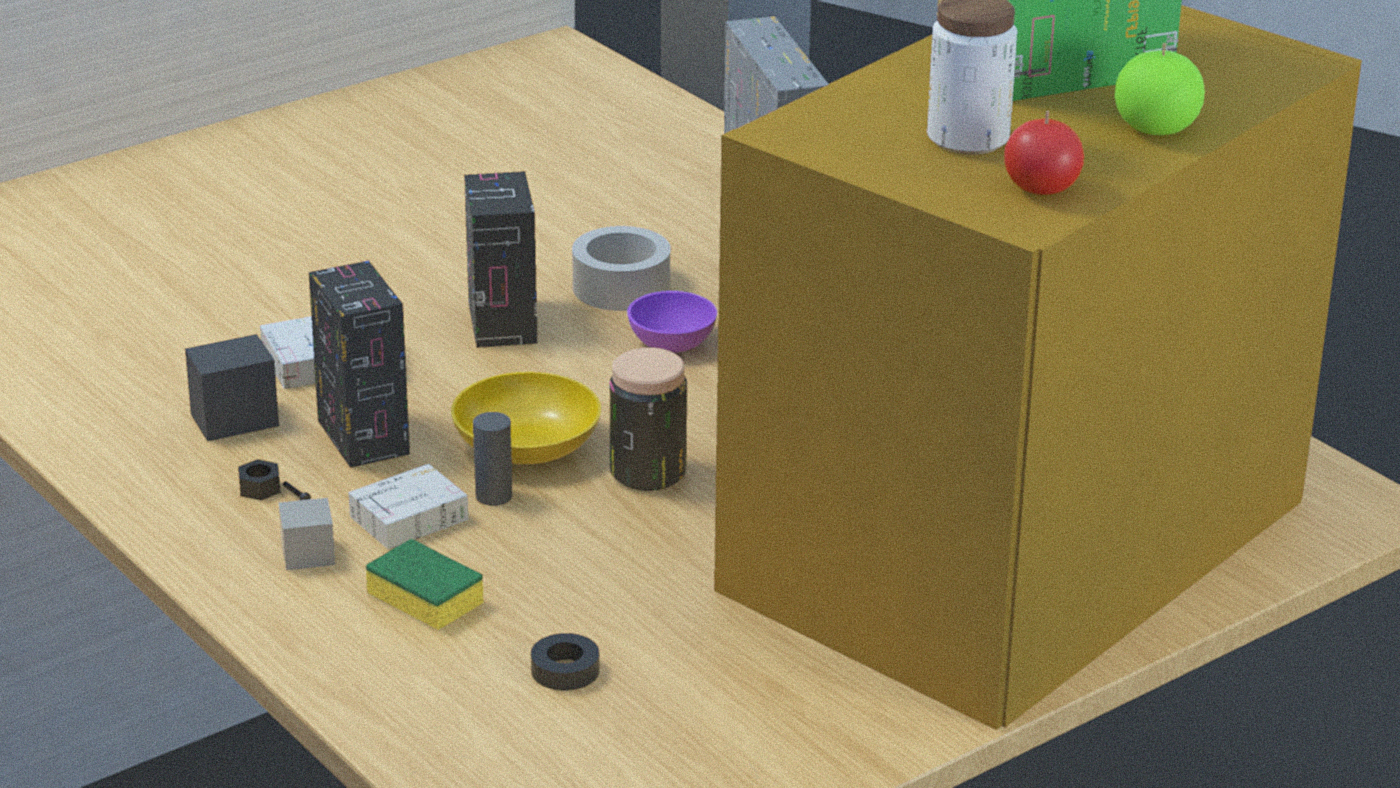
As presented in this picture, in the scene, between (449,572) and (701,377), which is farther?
(701,377)

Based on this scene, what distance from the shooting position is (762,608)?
2593mm

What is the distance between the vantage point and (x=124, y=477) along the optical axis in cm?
278.7

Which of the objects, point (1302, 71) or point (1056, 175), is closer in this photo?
point (1056, 175)

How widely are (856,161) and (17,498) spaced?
1553mm

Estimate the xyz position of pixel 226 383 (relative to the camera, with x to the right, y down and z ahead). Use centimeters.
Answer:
(-46.2, -1.0, 282.5)

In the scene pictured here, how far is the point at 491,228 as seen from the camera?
2.949 meters

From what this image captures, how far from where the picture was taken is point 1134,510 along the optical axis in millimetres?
2502

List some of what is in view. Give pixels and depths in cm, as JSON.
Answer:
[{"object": "nut", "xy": [259, 479], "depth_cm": 274.8}, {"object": "box", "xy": [359, 363], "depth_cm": 275.5}]

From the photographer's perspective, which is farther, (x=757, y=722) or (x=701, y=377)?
(x=701, y=377)

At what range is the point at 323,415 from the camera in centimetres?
285.7

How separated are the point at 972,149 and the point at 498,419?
59.1 centimetres

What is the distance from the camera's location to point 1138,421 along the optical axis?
8.039ft

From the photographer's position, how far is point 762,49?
302.1cm

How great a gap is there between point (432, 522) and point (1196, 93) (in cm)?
81.9

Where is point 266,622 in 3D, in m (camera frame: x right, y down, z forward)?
(-0.386, 0.203, 2.578)

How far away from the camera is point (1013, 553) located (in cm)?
236.7

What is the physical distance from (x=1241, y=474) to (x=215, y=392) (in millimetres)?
986
